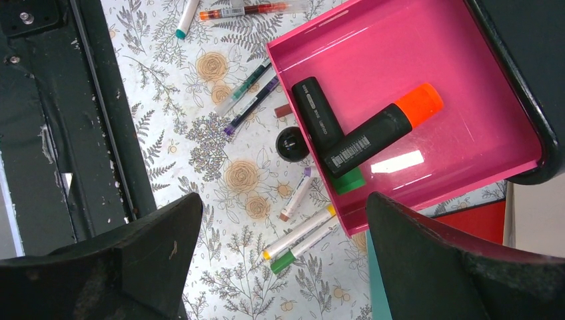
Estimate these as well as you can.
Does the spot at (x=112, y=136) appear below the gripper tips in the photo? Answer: No.
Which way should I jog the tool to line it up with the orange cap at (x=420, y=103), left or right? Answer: Hmm, right.
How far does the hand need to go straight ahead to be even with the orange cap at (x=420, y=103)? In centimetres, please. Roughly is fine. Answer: Roughly 10 cm.
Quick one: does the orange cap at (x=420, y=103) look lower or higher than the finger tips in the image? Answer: The orange cap at (x=420, y=103) is higher in the image.
